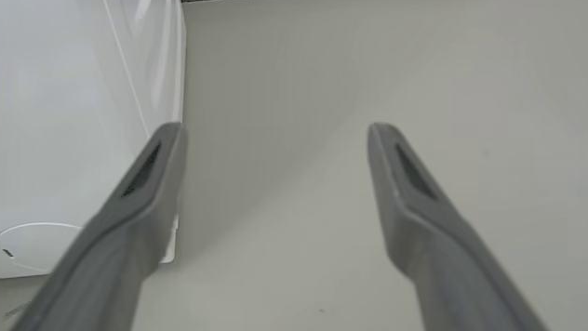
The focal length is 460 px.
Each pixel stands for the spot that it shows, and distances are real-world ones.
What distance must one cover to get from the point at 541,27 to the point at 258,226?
65.7 centimetres

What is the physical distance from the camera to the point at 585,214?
604 millimetres

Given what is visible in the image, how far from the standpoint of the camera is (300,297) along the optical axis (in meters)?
0.543

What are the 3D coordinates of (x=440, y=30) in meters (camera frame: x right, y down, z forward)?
(0.273, -0.255, 0.849)

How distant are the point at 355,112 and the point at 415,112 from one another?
92 millimetres

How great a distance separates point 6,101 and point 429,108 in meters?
0.589

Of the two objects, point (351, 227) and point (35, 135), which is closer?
point (35, 135)

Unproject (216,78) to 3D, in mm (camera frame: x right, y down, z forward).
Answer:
(-135, -152, 777)

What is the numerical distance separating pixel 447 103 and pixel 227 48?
0.396 meters

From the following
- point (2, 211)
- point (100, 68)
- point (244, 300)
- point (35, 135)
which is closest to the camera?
point (100, 68)

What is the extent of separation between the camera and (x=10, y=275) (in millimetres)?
513

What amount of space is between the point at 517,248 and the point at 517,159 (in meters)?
0.143

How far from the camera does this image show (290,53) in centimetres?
81.5

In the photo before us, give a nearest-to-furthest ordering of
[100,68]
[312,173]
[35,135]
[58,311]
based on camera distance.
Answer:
[58,311] → [100,68] → [35,135] → [312,173]

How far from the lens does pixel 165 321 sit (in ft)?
1.722

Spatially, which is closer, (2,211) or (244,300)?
(2,211)

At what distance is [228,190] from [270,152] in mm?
88

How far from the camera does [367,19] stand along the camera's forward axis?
0.877 metres

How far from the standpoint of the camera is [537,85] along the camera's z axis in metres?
0.754

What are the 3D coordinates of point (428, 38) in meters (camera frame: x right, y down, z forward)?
(0.246, -0.235, 0.836)

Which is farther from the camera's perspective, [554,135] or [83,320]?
[554,135]

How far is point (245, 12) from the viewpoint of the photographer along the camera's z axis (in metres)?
0.900

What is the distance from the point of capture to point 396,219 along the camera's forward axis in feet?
0.297
